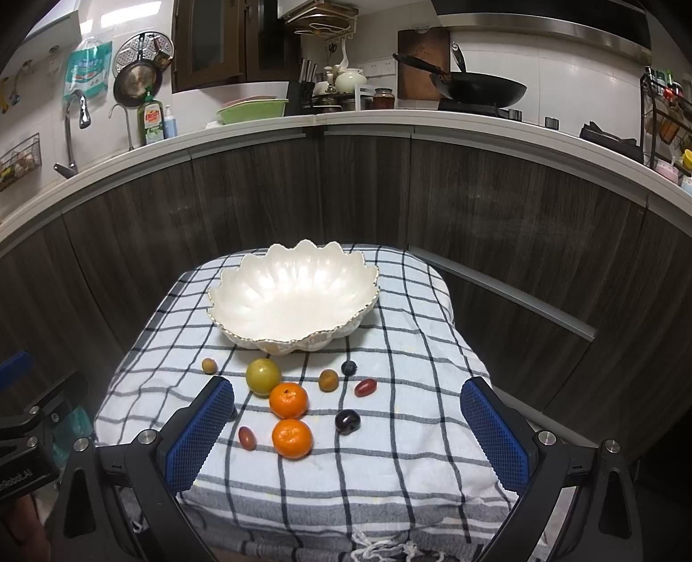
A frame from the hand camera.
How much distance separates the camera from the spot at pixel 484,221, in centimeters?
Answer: It's roughly 58.5 cm from the lens.
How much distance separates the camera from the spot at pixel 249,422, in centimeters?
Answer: It's roughly 29.0 cm from the lens.
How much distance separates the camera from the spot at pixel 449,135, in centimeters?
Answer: It's roughly 55.4 cm from the lens.
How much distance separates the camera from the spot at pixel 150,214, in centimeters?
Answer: It's roughly 58.7 cm from the lens.
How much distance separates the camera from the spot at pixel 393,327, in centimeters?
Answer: It's roughly 43.0 cm from the lens.
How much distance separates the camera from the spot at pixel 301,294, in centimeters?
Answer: It's roughly 51.4 cm from the lens.
